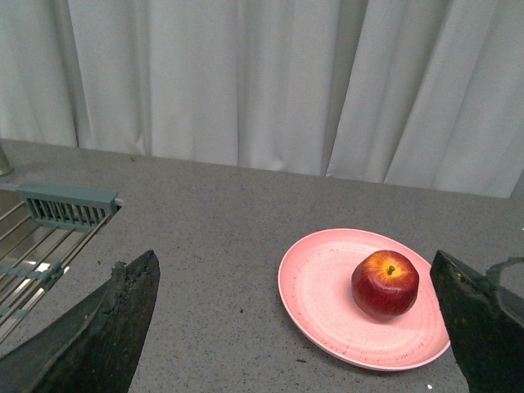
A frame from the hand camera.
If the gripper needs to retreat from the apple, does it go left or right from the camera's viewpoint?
left

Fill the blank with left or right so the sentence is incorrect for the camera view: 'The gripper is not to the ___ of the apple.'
left

